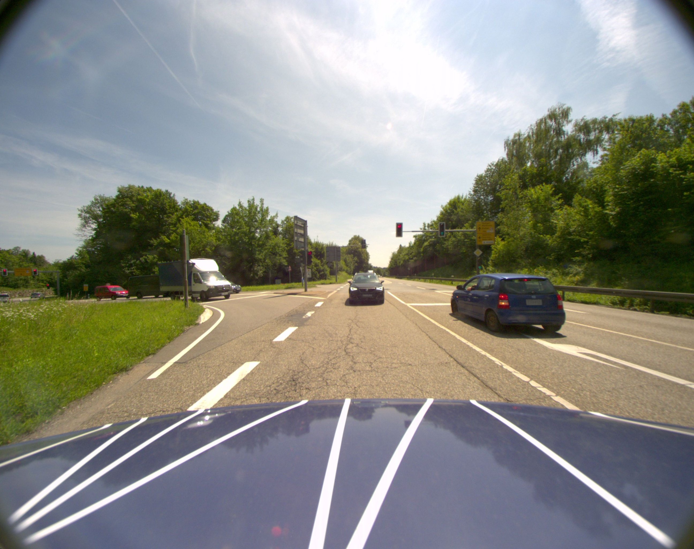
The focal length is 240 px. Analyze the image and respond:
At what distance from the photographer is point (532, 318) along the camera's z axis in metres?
5.59

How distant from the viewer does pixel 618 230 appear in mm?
13986

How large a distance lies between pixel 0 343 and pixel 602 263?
2568cm

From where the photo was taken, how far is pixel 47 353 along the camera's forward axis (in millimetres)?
5971

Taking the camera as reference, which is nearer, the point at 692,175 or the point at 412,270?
the point at 692,175

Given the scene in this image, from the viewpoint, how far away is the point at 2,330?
597cm

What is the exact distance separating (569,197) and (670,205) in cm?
1962

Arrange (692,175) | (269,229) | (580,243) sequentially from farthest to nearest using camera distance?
(269,229) > (580,243) > (692,175)

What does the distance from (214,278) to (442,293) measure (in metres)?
17.4

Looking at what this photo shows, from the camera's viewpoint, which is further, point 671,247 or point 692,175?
point 671,247

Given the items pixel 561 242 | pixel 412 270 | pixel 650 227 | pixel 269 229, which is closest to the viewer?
pixel 650 227

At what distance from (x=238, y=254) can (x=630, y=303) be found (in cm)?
4471

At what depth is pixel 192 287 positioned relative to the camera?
18119mm

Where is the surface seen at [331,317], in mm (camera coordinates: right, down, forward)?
(-664, 1553, 9361)

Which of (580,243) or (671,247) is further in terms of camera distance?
(580,243)

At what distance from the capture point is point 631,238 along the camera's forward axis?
13642 mm

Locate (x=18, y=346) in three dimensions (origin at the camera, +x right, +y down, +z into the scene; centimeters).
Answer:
(-810, 169, 598)

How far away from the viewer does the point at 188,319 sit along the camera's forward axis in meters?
8.58

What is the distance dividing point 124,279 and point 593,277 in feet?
222

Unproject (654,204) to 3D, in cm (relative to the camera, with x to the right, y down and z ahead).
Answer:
(1497, -357, 1191)

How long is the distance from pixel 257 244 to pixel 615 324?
48948 mm

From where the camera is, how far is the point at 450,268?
39.8 metres

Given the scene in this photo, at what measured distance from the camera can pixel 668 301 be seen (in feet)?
29.1
